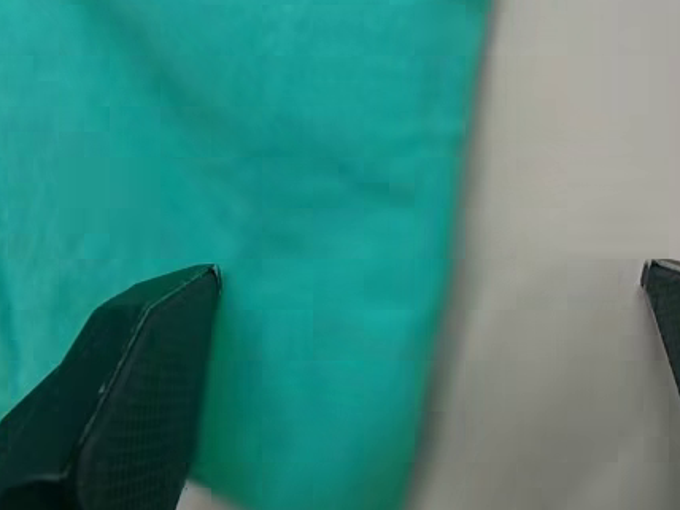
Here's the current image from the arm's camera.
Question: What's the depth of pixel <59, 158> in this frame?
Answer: 0.108 m

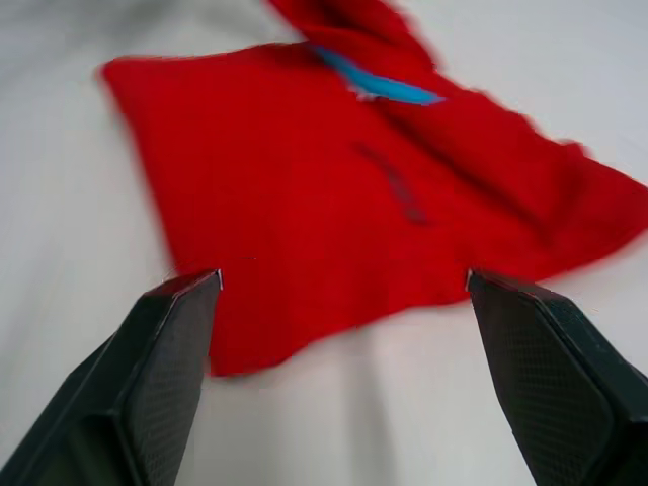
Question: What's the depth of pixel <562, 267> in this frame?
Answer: 0.171 m

